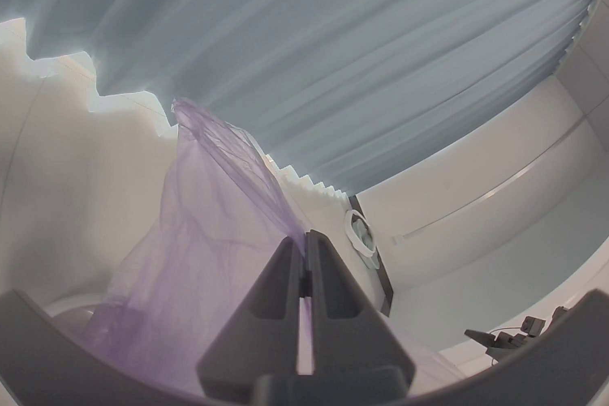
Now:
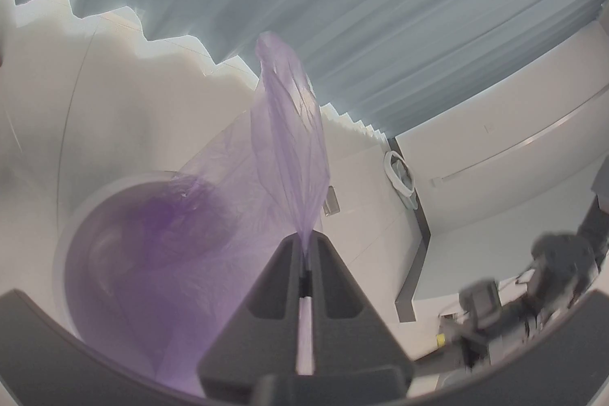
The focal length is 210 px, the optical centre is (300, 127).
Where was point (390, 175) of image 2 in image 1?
[351, 235]
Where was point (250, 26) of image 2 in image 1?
[210, 93]
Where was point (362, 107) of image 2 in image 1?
[324, 170]
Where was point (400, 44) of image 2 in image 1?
[364, 112]
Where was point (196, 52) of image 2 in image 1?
[152, 110]
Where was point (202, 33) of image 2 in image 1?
[160, 91]
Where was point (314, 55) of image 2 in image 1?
[276, 122]
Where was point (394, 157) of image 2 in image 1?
[355, 216]
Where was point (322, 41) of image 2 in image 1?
[285, 112]
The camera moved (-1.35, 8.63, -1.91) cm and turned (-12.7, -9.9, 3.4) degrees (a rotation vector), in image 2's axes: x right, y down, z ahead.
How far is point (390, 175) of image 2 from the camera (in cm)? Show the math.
Match in image 1: (351, 235)
Lens distortion: too large to triangulate
Depth: about 155.3 cm
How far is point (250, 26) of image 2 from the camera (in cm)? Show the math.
Match in image 1: (210, 93)
Lens distortion: too large to triangulate
Depth: about 54.4 cm
